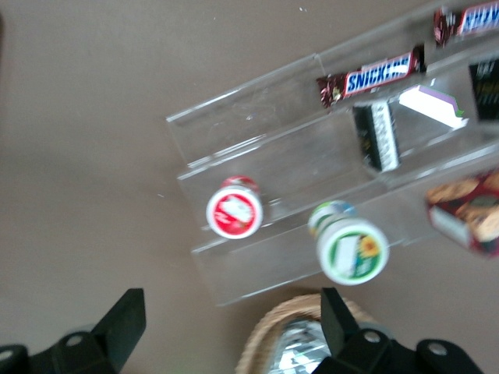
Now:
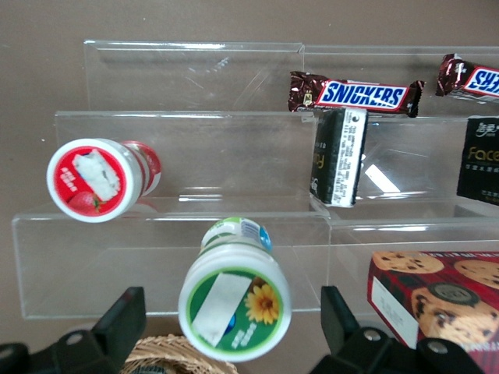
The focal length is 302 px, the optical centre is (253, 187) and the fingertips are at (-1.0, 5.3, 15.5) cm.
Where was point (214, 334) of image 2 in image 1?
[347, 271]
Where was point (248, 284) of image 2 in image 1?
[356, 239]
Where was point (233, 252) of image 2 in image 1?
[341, 226]
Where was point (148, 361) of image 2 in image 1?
[289, 317]
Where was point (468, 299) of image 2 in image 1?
[494, 201]
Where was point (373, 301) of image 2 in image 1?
[434, 226]
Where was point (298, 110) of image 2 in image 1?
[331, 105]
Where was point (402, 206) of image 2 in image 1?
[439, 147]
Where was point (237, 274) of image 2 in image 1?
[348, 236]
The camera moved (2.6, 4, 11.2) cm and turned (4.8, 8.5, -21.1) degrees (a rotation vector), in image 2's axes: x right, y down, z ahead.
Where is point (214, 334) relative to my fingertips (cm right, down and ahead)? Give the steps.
Same point in image 1: (347, 271)
Lens distortion: small
Without the rotation = (347, 271) rotated by (-4.8, -8.5, 21.1) degrees = (262, 316)
Disparity in x = 262 - 214 = 48 px
Pixels from centre = 262 - 253 = 9 px
Depth = (focal length * move right - pixels from centre * move ahead) / disparity = (302 * 2.6 - 9 * 11.2) / 48 = (785.2 - 100.8) / 48 = 684.4 / 48 = 14.3 cm
Right of the camera = (x - centre x) * depth / focal length = (214 - 253) * 14.3 / 302 = -1.8 cm
Down from the camera = (y - centre y) * depth / focal length = (334 - 187) * 14.3 / 302 = 7.0 cm
From the fingertips = (right, down, depth) - fingertips = (-1.8, 7.0, 14.3) - (-1.0, 5.3, 15.5) = (-0.8, 1.7, -1.2) cm
Between the fingers? maybe
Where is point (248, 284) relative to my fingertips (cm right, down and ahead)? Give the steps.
Same point in image 1: (356, 239)
Lens distortion: small
Without the rotation = (356, 239) rotated by (-4.8, -8.5, 21.1) degrees = (281, 288)
Disparity in x = 281 - 248 = 33 px
Pixels from centre = 281 - 253 = 28 px
Depth = (focal length * move right - pixels from centre * move ahead) / disparity = (302 * 2.6 - 28 * 11.2) / 33 = (785.2 - 313.6) / 33 = 471.6 / 33 = 14.3 cm
Right of the camera = (x - centre x) * depth / focal length = (248 - 253) * 14.3 / 302 = -0.2 cm
Down from the camera = (y - centre y) * depth / focal length = (284 - 187) * 14.3 / 302 = 4.6 cm
From the fingertips = (right, down, depth) - fingertips = (-0.2, 4.6, 14.3) - (-1.0, 5.3, 15.5) = (0.8, -0.7, -1.2) cm
Between the fingers? yes
